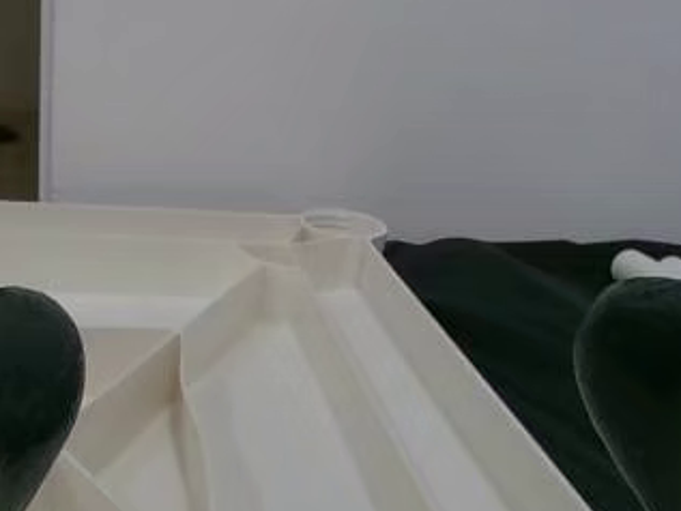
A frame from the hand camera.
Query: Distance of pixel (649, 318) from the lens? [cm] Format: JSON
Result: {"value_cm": 9.1}
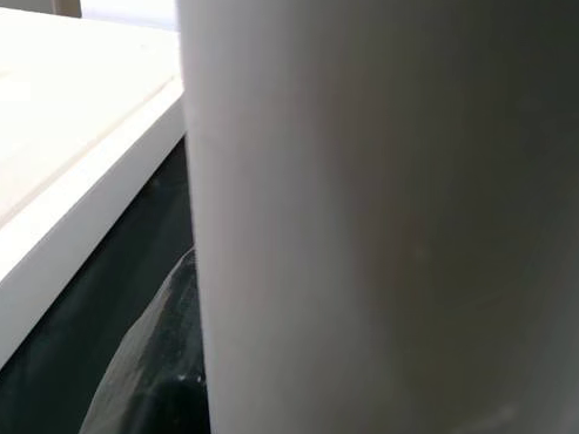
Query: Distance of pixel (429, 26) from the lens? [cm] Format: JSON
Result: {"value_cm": 4.4}
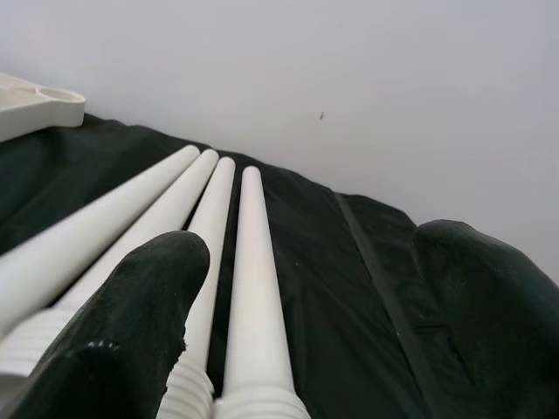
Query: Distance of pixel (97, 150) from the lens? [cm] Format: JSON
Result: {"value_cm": 41.1}
